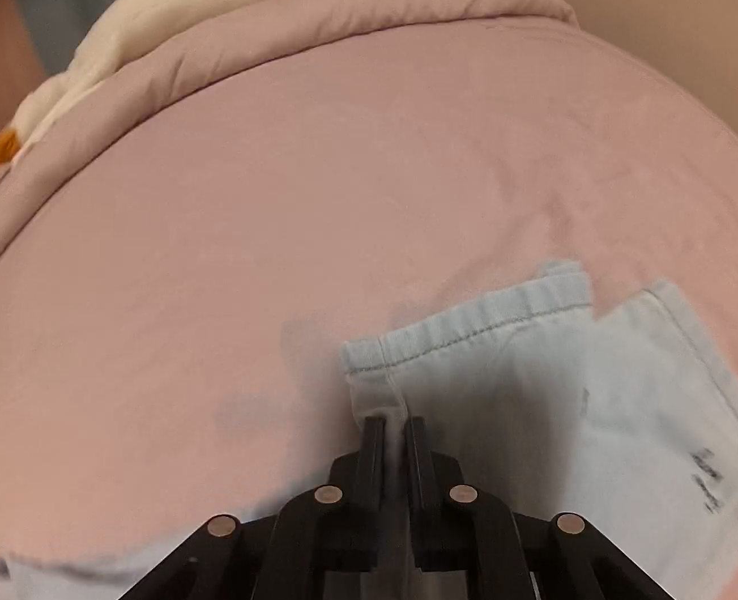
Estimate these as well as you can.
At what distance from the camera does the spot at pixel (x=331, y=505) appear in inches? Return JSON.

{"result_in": 2.8}

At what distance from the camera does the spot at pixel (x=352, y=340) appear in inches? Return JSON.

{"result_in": 5.3}

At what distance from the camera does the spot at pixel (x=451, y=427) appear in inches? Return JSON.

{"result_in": 4.5}

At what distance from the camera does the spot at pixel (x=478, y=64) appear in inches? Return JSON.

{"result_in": 10.0}

